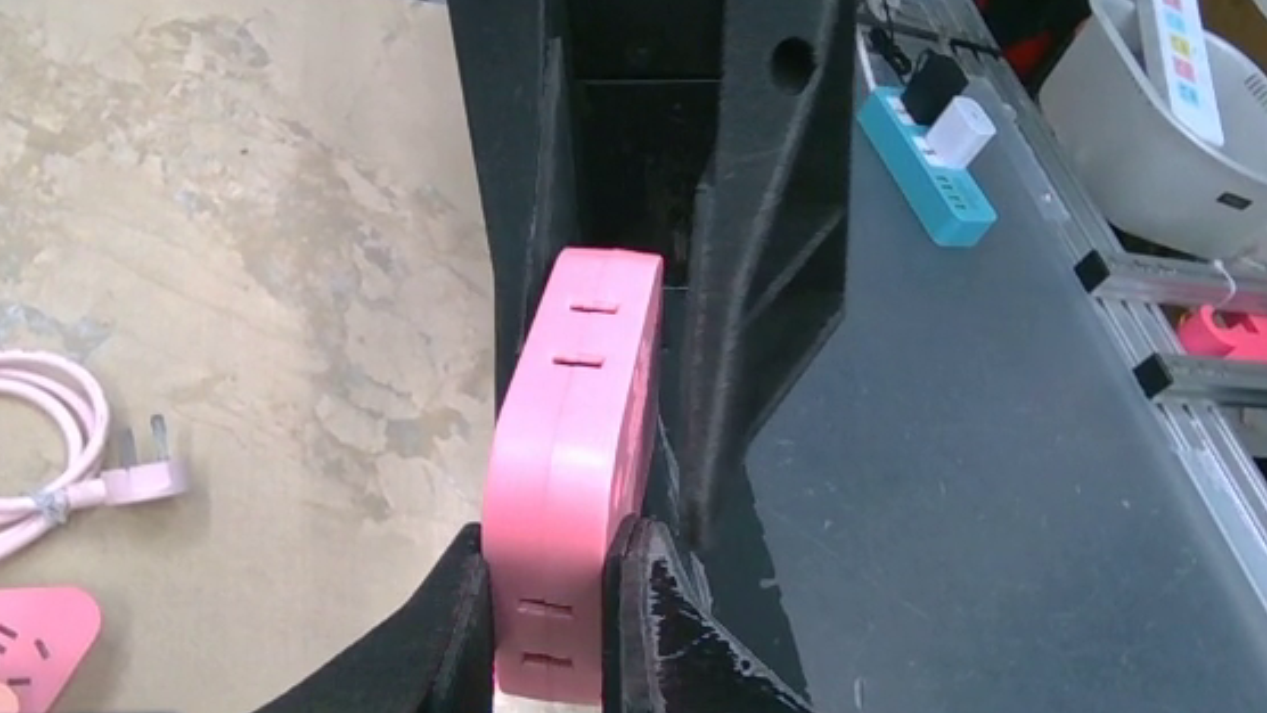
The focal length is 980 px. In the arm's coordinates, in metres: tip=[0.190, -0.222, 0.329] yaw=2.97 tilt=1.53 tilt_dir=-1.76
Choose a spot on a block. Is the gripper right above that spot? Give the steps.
Block: pixel (563, 461)
Spot straight below the gripper: (568, 538)
Offset right in the image ≈ -0.007 m
Offset up in the image ≈ -0.005 m, after correcting for the viewing angle (in raw pixels, the point is above the landing spot)
Image right, in the arm's axes = (cos(yaw), sin(yaw)) = (cos(2.97), sin(2.97)) = (-0.985, 0.171)
Image up, in the arm's axes = (-sin(yaw), cos(yaw)) = (-0.171, -0.985)
Move = offset right × image right + offset up × image up = -0.007 × (-0.985, 0.171) + (-0.005) × (-0.171, -0.985) = (0.008, 0.004) m
Goal = tip + move = (0.190, -0.222) + (0.008, 0.004) = (0.198, -0.218) m
Distance to move = √(0.008² + 0.004²) = 0.009 m
Lined up (within 0.02 m)? 0.009 < 0.02, so yes
